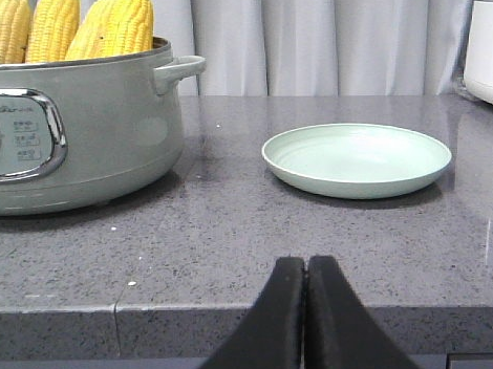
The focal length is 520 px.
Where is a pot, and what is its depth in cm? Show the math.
Pixel: (70, 134)
Edge pixels: (76, 60), (98, 201)
Apparent size = sqrt((98 - 76)^2 + (201 - 60)^2) = 143 px
Physical size: about 12.1 cm
Depth = focal length * physical size / apparent size = 520 * 12.1 / 143 = 44.0 cm
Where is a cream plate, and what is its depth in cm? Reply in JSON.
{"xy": [347, 160], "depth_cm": 58.8}
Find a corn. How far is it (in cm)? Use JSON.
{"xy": [57, 11], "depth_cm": 56.5}
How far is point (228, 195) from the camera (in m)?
0.510
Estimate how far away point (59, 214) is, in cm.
46.9
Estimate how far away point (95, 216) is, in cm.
46.6
